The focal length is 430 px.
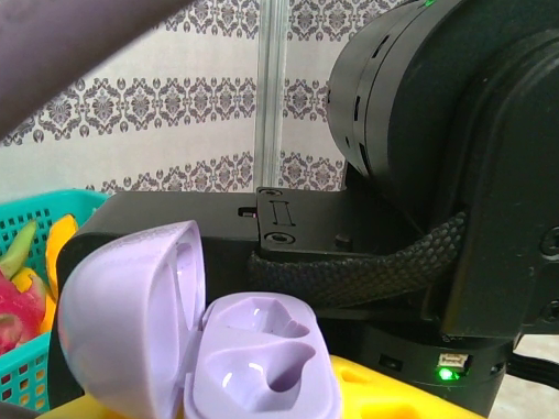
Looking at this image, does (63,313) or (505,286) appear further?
(505,286)

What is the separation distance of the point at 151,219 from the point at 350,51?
7.7 centimetres

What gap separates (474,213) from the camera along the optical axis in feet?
0.253

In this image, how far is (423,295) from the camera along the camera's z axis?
0.091m

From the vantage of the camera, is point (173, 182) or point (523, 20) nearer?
point (523, 20)

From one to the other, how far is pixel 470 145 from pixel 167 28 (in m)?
0.611

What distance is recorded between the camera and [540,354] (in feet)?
1.457

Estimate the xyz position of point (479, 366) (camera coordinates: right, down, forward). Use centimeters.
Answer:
(4.9, 3.9, 10.7)

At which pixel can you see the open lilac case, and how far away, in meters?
[260,383], 0.064 meters

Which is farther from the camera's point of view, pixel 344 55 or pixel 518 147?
pixel 344 55

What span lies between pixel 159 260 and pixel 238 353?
0.019 metres

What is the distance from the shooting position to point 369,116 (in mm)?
100

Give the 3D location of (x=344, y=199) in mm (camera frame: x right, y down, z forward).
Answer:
(21, -3, 141)

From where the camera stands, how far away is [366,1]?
2.244 ft

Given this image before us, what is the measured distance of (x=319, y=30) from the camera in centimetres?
73.7

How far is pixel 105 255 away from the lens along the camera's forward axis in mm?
64

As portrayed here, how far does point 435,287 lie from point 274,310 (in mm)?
33

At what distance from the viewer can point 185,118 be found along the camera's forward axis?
0.670m
